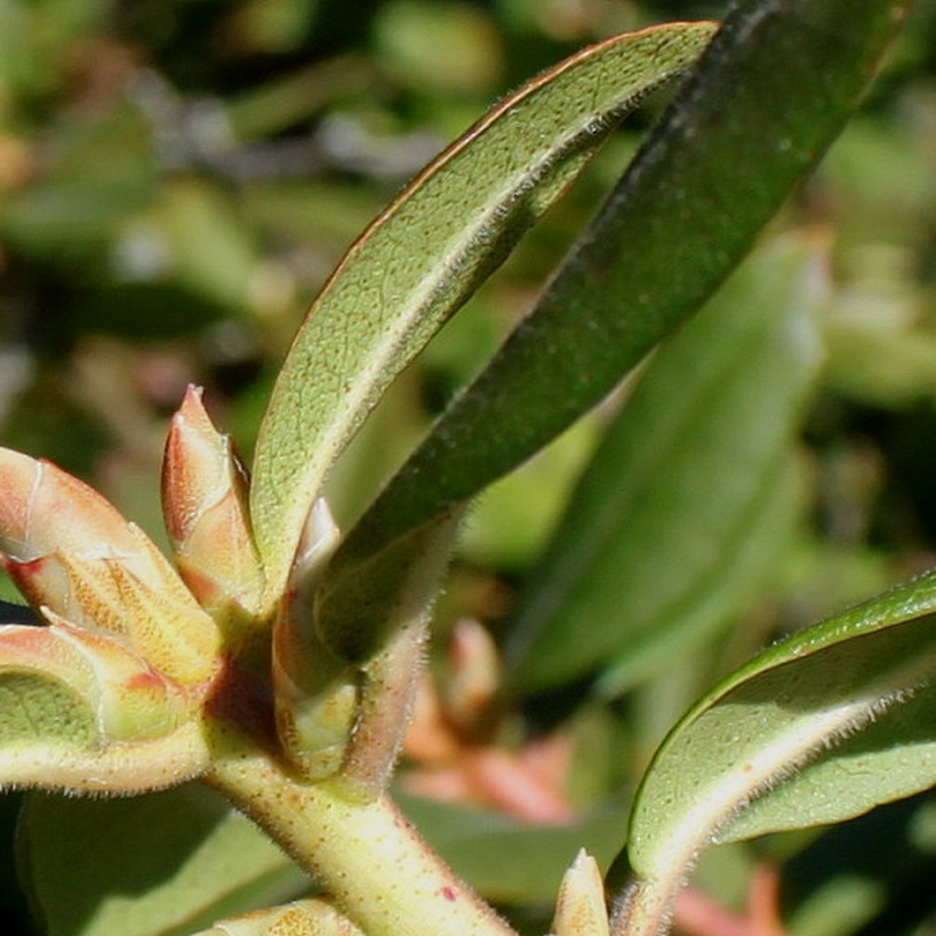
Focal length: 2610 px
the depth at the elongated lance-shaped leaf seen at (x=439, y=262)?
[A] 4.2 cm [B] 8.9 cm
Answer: B
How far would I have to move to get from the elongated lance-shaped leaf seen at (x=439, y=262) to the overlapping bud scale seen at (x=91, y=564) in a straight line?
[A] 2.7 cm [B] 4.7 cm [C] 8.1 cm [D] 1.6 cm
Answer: D
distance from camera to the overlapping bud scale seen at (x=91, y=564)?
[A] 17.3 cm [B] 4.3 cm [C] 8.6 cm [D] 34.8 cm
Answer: C
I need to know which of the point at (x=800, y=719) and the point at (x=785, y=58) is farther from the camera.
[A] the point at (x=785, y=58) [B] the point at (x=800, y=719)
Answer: B
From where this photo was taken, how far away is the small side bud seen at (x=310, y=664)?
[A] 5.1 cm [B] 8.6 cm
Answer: B
